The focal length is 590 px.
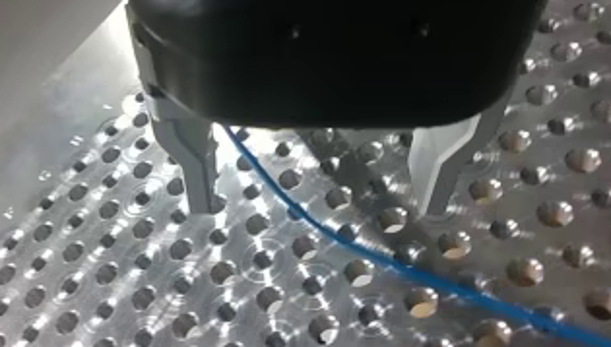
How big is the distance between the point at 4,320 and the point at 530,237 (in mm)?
175

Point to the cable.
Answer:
[394,266]

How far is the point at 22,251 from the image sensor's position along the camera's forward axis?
0.220 metres

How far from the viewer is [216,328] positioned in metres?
0.178

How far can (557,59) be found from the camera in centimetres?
20.0

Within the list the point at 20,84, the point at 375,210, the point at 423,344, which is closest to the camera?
the point at 423,344

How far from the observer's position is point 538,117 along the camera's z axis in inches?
7.42

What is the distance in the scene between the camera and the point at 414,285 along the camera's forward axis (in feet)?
0.551

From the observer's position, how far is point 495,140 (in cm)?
18.8

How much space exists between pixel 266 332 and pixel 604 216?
0.099 m

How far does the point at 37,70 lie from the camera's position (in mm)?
1546

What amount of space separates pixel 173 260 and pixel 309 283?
1.97 inches

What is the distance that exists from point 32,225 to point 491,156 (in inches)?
6.76

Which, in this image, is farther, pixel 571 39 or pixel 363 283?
pixel 571 39

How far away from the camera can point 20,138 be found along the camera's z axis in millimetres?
261

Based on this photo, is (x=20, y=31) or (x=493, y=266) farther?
(x=20, y=31)

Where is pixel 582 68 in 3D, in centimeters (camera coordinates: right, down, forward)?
(8.8, -3.3, 19.4)

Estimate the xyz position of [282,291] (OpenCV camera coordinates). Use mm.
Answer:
(-7, 36, 179)
